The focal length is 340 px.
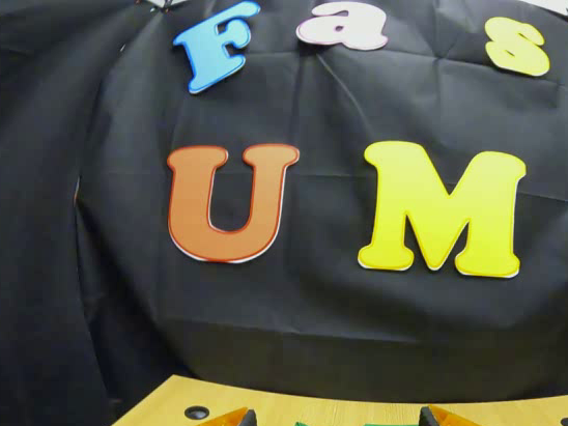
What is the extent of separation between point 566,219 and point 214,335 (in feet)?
2.80

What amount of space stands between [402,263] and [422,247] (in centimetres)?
5.5

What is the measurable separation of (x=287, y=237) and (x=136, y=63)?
70.8cm

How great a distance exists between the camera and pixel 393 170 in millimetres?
641

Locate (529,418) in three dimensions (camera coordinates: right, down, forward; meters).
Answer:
(0.507, 0.471, 0.421)

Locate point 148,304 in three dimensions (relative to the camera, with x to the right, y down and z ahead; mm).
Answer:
(-332, 226, 722)

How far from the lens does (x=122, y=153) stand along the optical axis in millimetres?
742

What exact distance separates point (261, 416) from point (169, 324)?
12.77 inches

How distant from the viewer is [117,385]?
723mm

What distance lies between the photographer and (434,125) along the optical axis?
25.26 inches

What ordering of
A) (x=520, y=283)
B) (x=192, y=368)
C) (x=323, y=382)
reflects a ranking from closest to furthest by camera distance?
(x=520, y=283)
(x=323, y=382)
(x=192, y=368)

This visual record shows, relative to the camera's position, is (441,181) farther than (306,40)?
No

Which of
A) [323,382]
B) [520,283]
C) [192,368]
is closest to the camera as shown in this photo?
[520,283]

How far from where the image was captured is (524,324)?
52.6 centimetres

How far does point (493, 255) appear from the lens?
0.57m

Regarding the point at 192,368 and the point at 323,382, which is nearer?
the point at 323,382

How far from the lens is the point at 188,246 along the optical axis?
0.72 metres

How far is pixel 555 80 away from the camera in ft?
1.95

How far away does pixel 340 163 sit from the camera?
0.68 metres

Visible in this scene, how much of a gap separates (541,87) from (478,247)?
1.730 feet

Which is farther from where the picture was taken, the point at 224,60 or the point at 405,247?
the point at 224,60

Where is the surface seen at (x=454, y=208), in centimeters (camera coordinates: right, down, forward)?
(33.5, -2.1, 60.1)

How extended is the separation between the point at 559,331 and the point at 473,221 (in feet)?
1.19
